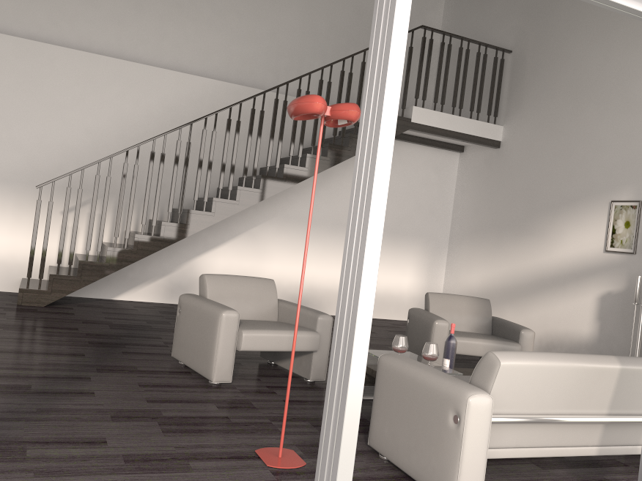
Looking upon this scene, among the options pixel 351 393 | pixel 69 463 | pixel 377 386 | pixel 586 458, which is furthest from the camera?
pixel 586 458

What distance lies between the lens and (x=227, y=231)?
28.7 ft

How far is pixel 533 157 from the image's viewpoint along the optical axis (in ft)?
28.1

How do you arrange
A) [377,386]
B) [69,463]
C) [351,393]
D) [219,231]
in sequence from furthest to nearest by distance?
[219,231] → [377,386] → [69,463] → [351,393]

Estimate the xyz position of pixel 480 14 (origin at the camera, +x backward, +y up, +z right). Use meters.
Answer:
(-10.01, 3.53, 2.49)

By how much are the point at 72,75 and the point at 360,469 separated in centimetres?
647

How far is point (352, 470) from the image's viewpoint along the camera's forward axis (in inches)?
80.7

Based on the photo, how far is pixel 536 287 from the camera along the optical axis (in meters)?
8.25

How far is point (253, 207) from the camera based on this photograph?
349 inches

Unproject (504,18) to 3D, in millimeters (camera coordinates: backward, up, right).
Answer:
(-9437, 3264, 2699)

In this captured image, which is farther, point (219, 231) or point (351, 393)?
point (219, 231)

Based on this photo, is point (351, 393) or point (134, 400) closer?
point (351, 393)

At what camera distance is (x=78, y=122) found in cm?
795

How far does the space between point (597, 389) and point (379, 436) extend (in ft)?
3.63

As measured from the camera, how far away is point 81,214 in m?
8.03

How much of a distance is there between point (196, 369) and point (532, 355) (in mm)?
2582

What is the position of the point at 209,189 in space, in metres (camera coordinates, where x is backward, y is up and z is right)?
(-8.63, 0.67, -1.47)

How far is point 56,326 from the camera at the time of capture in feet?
19.6

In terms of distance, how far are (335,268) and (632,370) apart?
638 cm

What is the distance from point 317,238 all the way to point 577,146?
12.0 feet

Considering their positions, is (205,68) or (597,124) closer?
(597,124)

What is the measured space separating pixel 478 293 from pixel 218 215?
3979mm

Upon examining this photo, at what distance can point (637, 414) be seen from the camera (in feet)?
10.8
